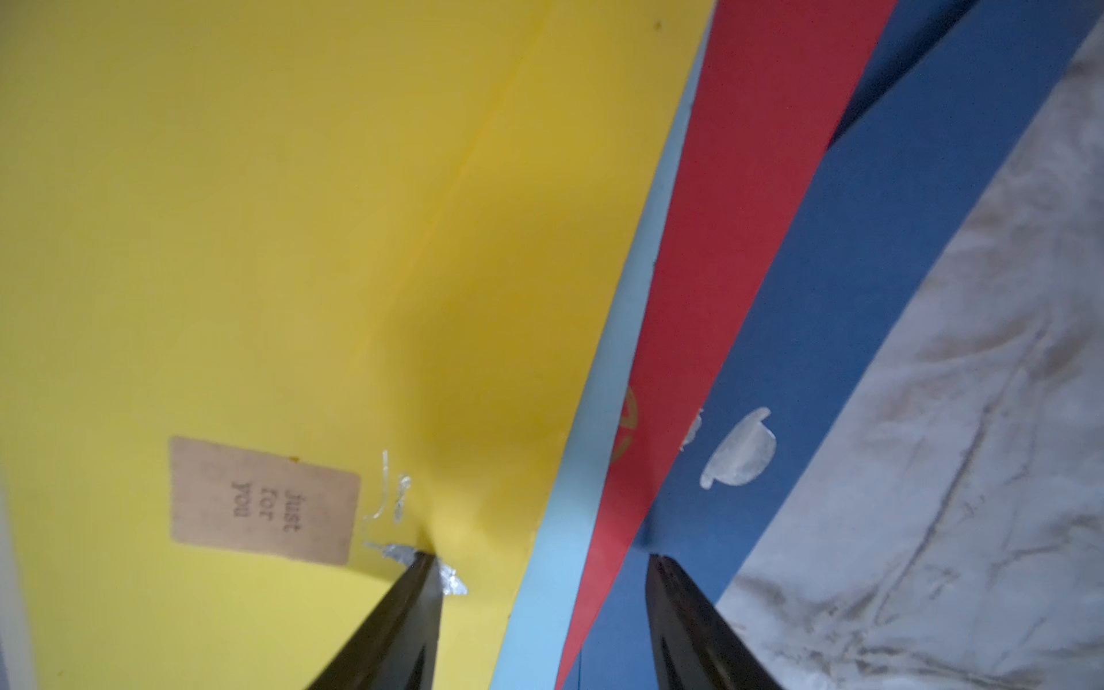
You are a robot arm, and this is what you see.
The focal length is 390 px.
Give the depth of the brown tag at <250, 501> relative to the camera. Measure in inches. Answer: About 4 inches.
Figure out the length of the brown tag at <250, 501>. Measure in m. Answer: About 0.04 meters.
